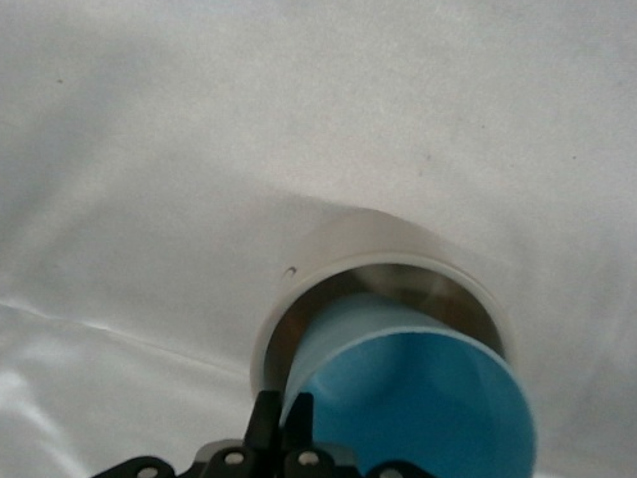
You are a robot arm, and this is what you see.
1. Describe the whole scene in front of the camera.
A black gripper is at the bottom edge, by the rim of a cup with a blue inside. Behind and partly under that cup is a pale, round, cup-like container with a brownish inside. Both are seen against a plain, light grey surface with a few soft creases.
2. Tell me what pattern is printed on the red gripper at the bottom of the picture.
The gripper is black, not red.
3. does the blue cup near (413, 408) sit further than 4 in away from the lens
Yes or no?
yes
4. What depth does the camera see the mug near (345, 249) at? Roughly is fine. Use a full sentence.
The mug near (345, 249) sits 9 in from the camera.
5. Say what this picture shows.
It shows a black gripper at a blue cup, which overlaps a pale round container on a light grey surface.
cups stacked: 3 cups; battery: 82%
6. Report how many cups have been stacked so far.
So far, 3 cups have been stacked.
